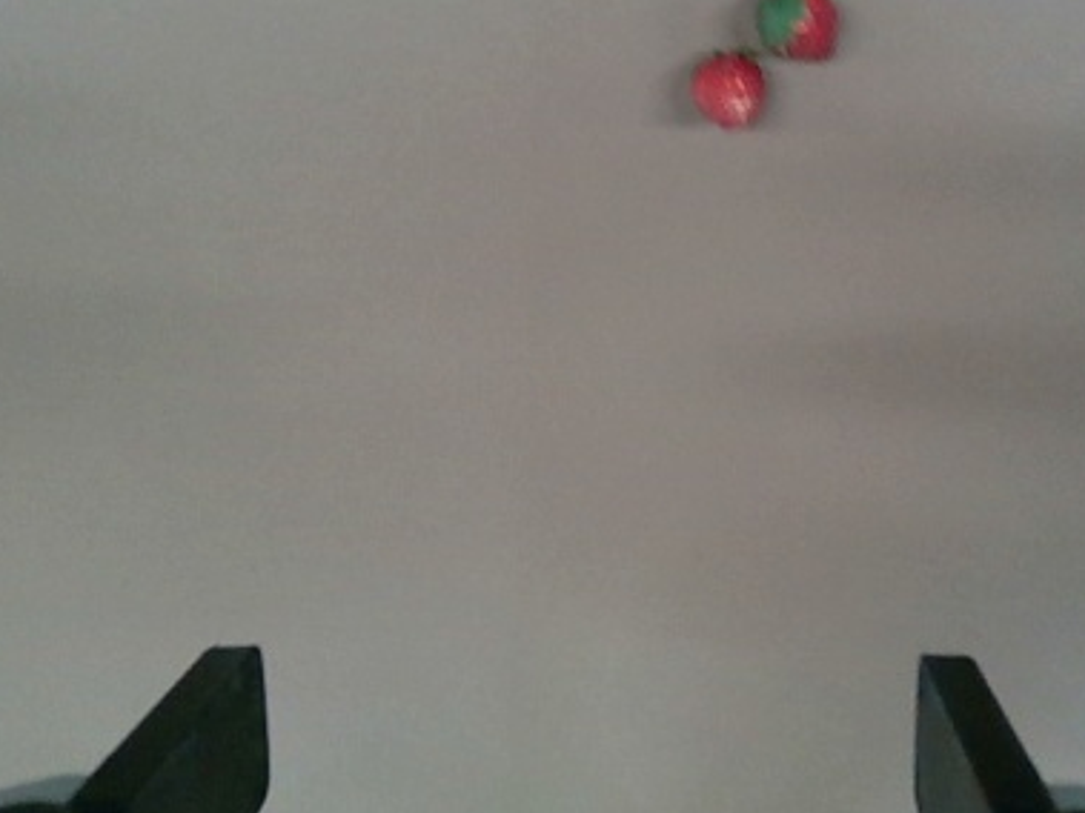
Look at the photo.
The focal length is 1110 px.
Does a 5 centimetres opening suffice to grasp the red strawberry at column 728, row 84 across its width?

yes

